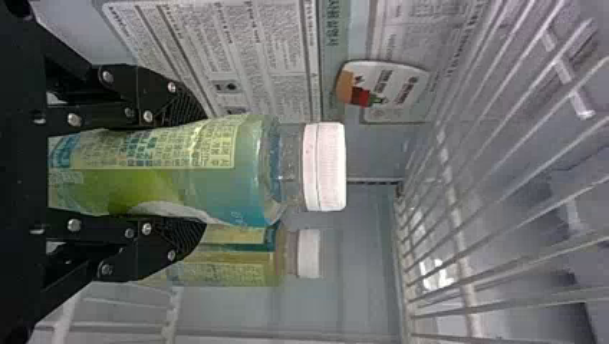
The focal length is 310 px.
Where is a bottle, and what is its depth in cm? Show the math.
Position in the image: (223, 169)
Opposite edges: (197, 122), (197, 218)
Apparent size = 218 - 122 = 96 px
Real size ≈ 4.4 cm
Distance from the camera = focal length × real size / apparent size = 310 × 4.4 / 96 = 14.2 cm
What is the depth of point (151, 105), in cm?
13.7
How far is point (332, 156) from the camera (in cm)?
13.3
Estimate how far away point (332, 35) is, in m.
0.214
